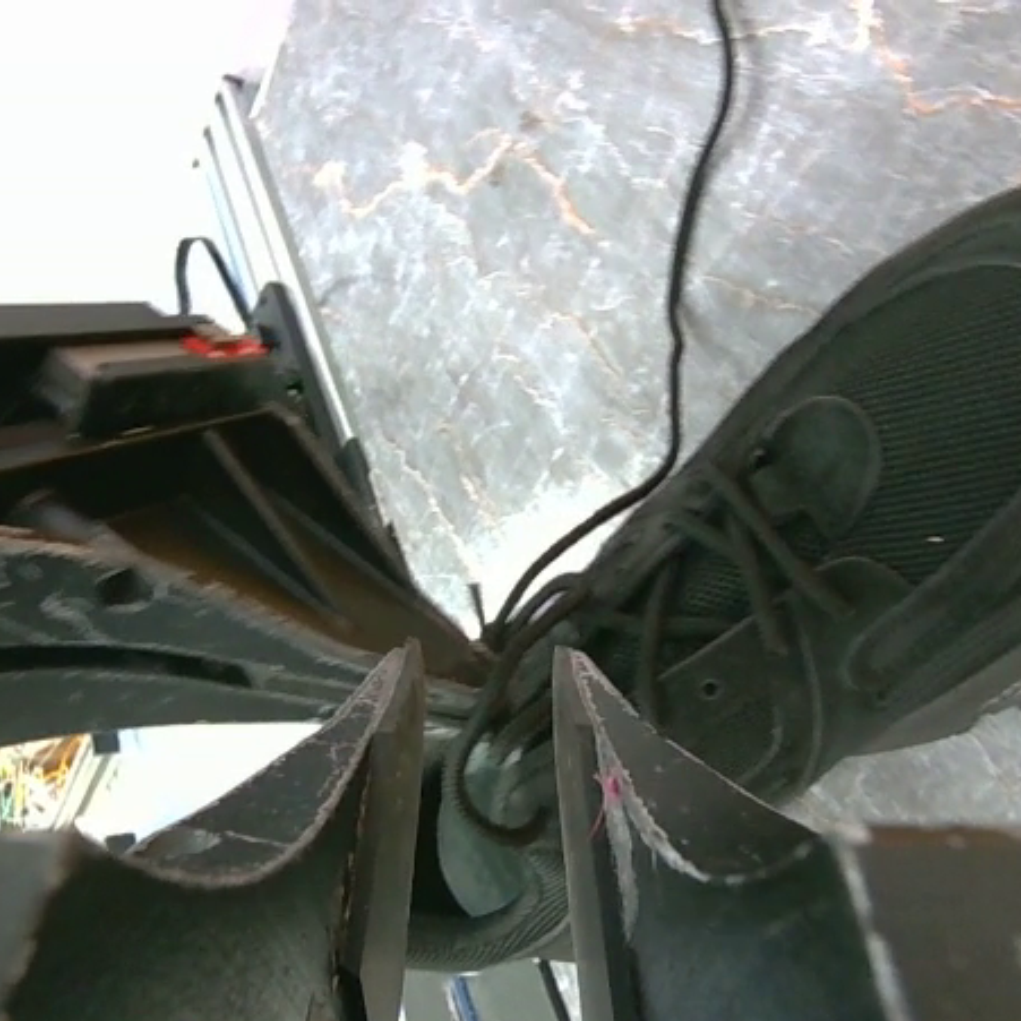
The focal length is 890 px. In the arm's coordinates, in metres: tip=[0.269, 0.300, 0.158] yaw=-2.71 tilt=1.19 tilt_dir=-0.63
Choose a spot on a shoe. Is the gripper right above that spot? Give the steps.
Shoe: pixel (970, 481)
Going straight down, the gripper lands at: (696, 657)
Gap right in the image ≈ 0.046 m
Gap up in the image ≈ 0.034 m
Image right, in the arm's axes = (cos(yaw), sin(yaw)) = (cos(-2.71), sin(-2.71)) = (-0.908, -0.418)
Image up, in the arm's axes = (-sin(yaw), cos(yaw)) = (0.418, -0.908)
Move = gap right × image right + gap up × image up = 0.046 × (-0.908, -0.418) + 0.034 × (0.418, -0.908) = (-0.028, -0.050) m
New position = tip + move = (0.269, 0.300) + (-0.028, -0.050) = (0.241, 0.250) m
Distance to move = √((-0.028)² + (-0.050)²) = 0.057 m
Lined up (within 0.02 m)? 0.057 ≥ 0.02, so no
